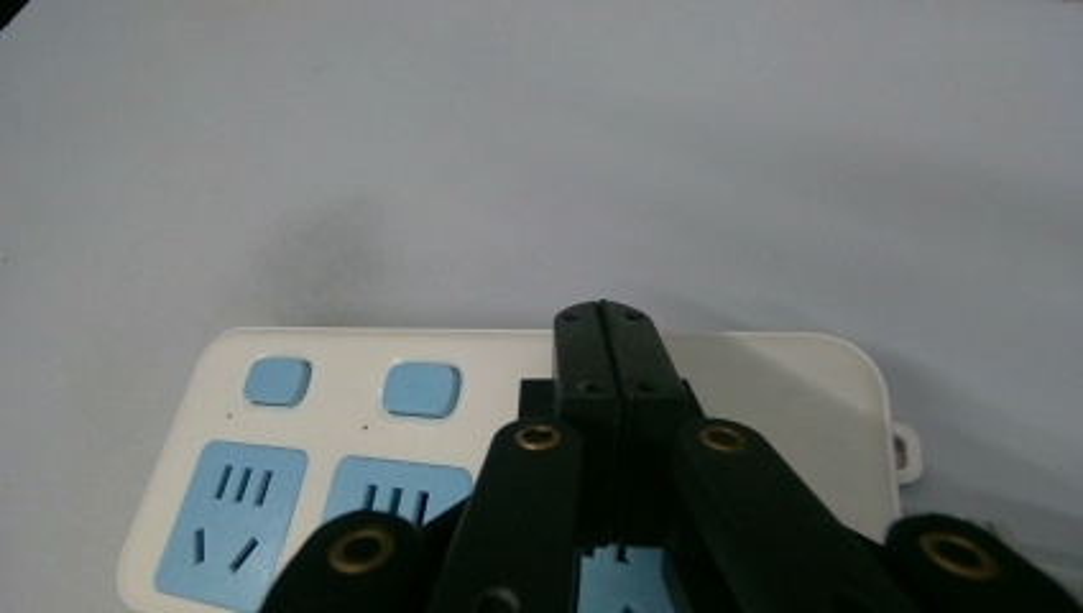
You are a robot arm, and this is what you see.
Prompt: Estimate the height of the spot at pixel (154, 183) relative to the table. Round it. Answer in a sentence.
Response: Relative to the table, the height of the spot at pixel (154, 183) is 0 in.

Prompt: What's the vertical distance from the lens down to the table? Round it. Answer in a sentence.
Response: The camera is 5 in above the table.

